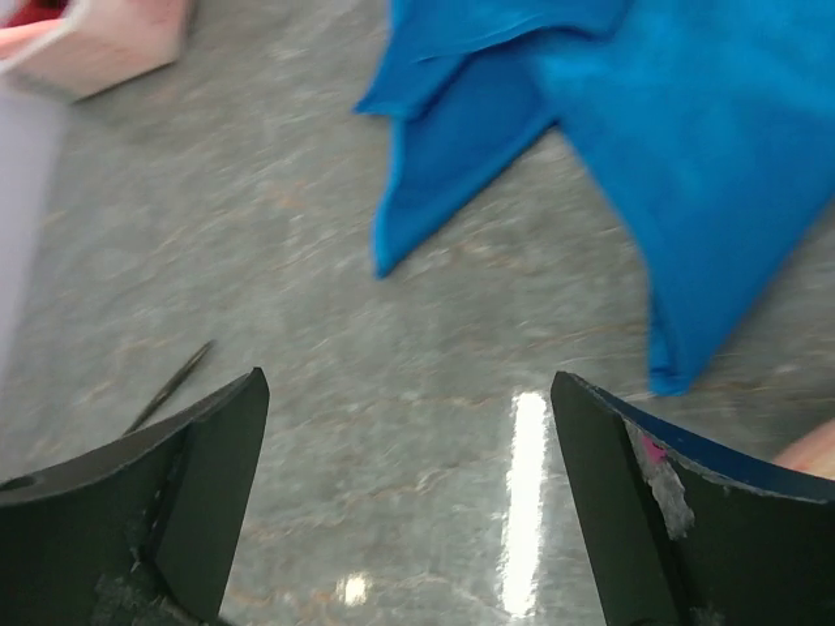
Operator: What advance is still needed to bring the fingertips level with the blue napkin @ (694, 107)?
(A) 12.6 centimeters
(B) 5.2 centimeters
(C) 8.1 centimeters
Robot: A
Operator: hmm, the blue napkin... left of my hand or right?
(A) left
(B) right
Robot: B
